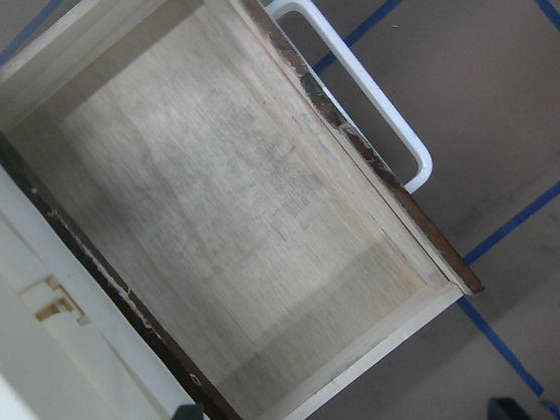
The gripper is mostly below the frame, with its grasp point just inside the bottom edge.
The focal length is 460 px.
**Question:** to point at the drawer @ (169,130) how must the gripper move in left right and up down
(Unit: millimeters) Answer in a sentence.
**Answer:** The alignment correction needed for the drawer @ (169,130) in the gripper frame is 122 millimetres left and 126 millimetres up.

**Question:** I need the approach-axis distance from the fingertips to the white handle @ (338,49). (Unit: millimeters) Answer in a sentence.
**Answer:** Looking down the gripper's axis, the fingertips are behind the white handle @ (338,49) by 187 millimetres.

